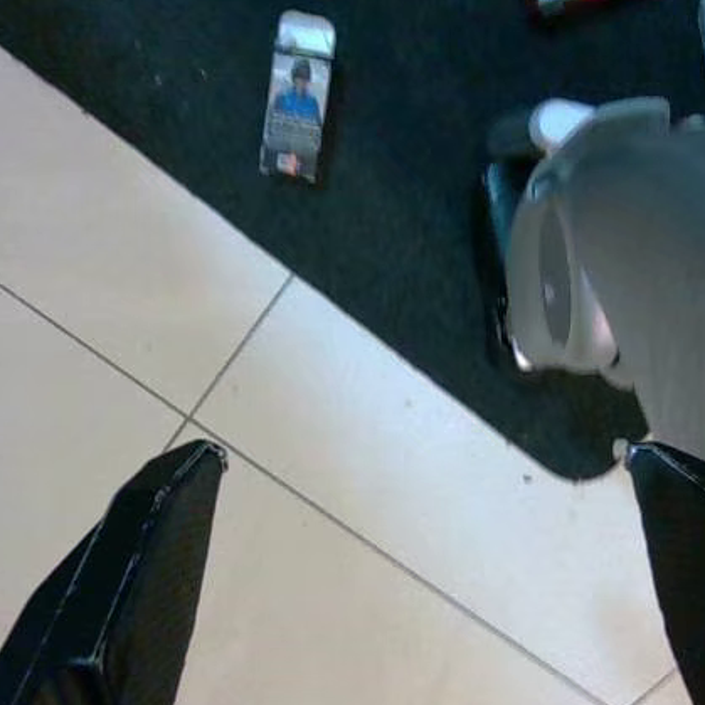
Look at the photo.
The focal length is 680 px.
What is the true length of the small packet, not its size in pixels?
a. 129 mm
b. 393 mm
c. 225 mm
a

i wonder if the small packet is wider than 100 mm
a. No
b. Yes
a

